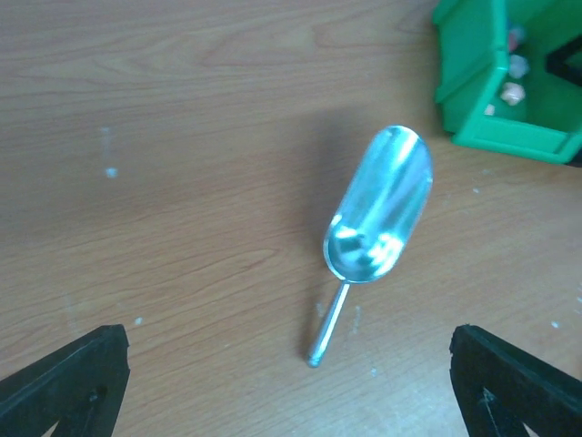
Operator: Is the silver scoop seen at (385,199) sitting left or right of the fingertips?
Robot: Right
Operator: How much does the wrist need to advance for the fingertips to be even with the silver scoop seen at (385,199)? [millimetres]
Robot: Around 160 millimetres
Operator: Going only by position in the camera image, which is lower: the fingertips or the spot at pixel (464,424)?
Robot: The spot at pixel (464,424)
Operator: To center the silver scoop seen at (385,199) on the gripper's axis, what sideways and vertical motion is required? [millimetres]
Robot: Right 66 millimetres / down 20 millimetres
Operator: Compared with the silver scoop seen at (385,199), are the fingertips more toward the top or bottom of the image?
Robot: Bottom
